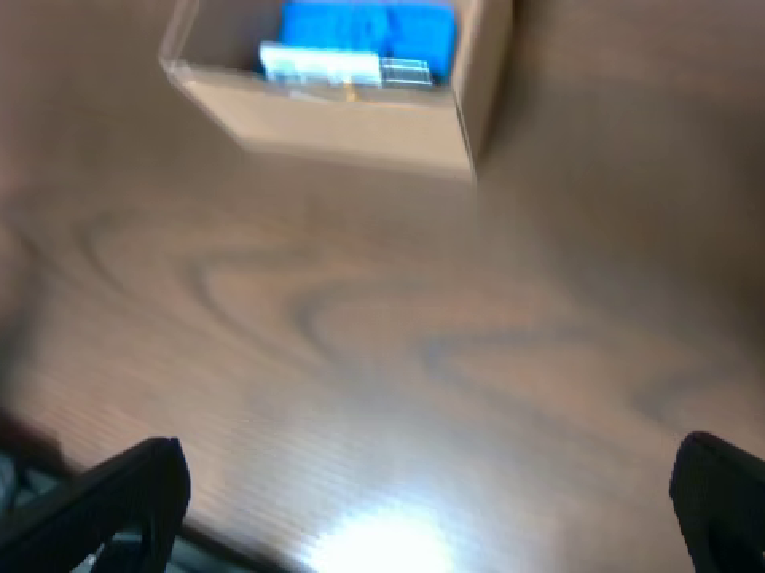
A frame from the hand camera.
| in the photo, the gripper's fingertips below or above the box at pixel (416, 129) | Below. |
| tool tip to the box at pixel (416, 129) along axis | 255 millimeters. |
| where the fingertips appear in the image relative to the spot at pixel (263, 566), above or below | Above. |
